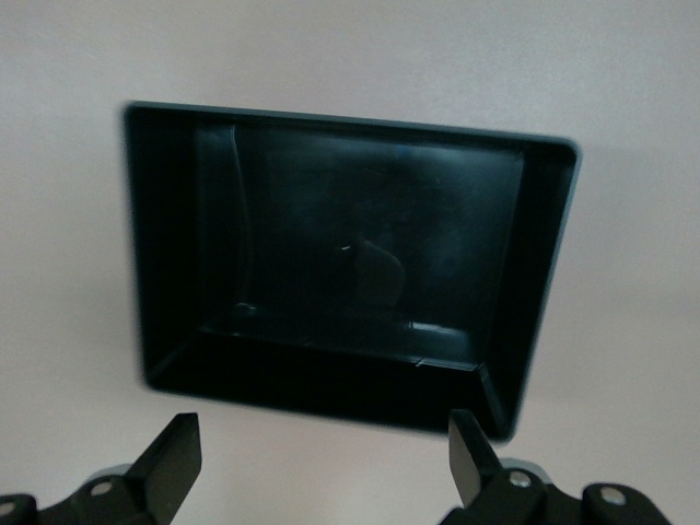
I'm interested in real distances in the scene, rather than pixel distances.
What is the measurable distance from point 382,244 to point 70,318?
0.373m

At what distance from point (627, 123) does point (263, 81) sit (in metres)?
0.315

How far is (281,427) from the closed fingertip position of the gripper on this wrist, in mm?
355

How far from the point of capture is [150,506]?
11.3 cm

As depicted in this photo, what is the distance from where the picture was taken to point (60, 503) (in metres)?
0.105

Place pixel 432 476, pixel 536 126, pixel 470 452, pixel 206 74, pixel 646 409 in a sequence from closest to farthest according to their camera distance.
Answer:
pixel 470 452 < pixel 536 126 < pixel 206 74 < pixel 646 409 < pixel 432 476

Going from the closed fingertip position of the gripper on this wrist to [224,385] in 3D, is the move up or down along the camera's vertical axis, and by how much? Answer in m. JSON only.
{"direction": "down", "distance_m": 0.051}

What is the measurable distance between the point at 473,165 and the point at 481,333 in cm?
16.4

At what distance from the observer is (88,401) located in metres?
0.518

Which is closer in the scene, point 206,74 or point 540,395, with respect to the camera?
point 206,74

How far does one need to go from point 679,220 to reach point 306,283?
0.344 meters

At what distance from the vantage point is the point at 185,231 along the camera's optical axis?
1.339 ft

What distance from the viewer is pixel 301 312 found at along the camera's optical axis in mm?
442

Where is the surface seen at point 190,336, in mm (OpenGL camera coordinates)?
(-170, -76, -443)

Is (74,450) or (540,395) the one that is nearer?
(540,395)

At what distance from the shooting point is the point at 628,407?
0.421 metres

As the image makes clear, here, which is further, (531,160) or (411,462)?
(411,462)

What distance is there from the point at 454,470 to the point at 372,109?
0.312 meters

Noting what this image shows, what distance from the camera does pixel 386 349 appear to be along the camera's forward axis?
0.439 m

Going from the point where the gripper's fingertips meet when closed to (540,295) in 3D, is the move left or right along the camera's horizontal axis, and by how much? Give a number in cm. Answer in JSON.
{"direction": "right", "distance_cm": 15.4}

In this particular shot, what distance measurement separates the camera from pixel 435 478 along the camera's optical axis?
478mm

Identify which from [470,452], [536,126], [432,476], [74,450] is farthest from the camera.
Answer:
[74,450]

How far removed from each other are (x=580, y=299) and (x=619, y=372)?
89 mm

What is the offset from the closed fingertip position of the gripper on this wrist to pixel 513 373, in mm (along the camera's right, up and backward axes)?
(145, -32, -188)

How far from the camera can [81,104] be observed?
1.345ft

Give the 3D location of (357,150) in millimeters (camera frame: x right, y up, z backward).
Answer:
(4, 104, -387)

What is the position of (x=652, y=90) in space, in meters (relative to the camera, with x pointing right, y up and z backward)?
(0.243, 0.141, -0.340)
